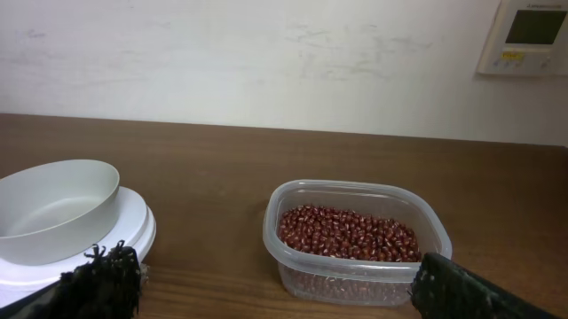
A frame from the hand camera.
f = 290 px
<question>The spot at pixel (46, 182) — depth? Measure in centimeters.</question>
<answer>30.6</answer>
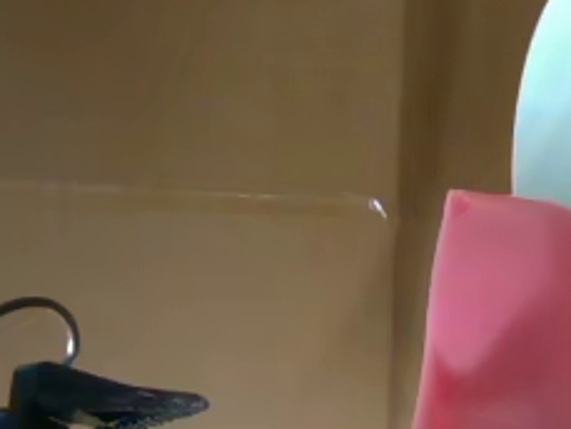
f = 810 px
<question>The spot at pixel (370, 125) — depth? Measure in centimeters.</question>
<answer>108.8</answer>
